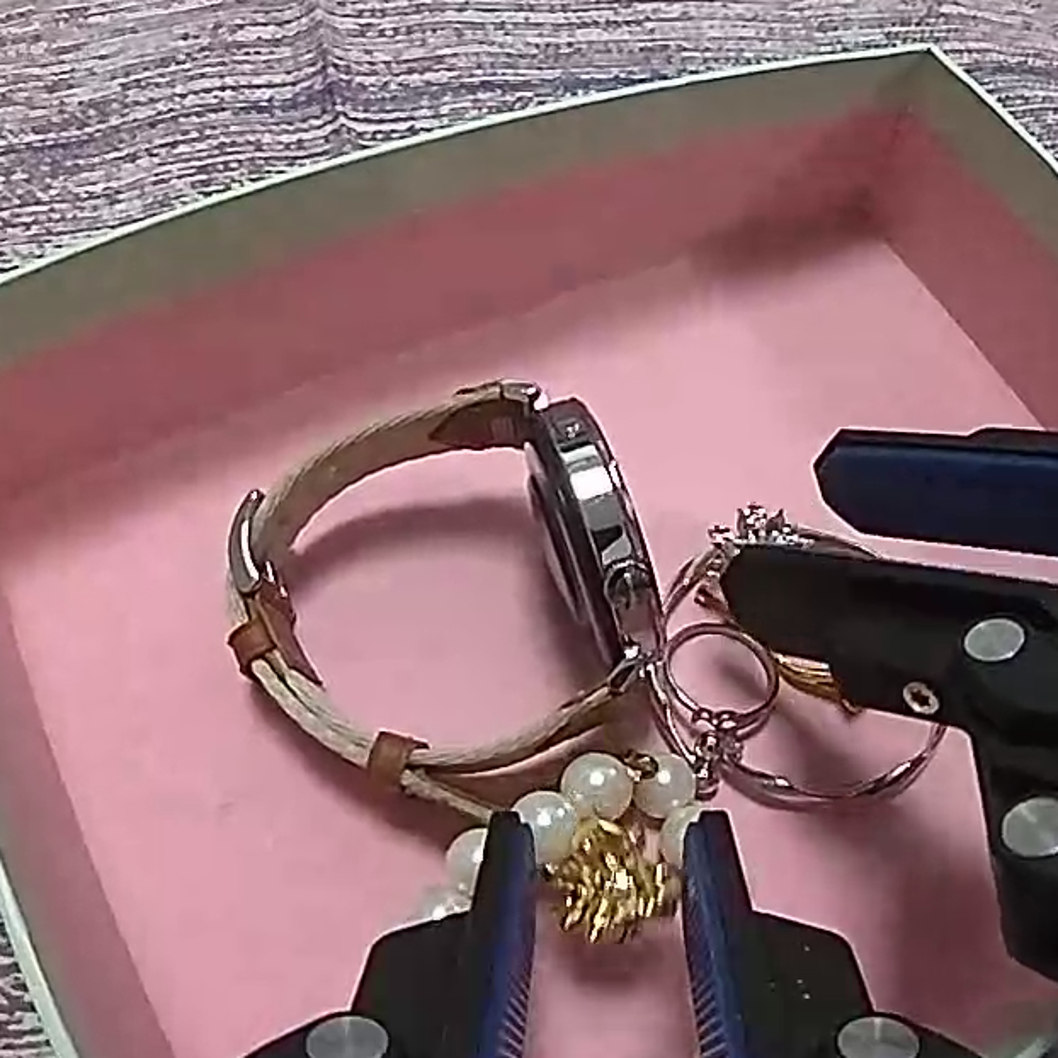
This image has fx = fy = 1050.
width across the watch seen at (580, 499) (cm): 5.6
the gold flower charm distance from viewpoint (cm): 13.4
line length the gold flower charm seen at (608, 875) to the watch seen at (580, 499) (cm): 4.9
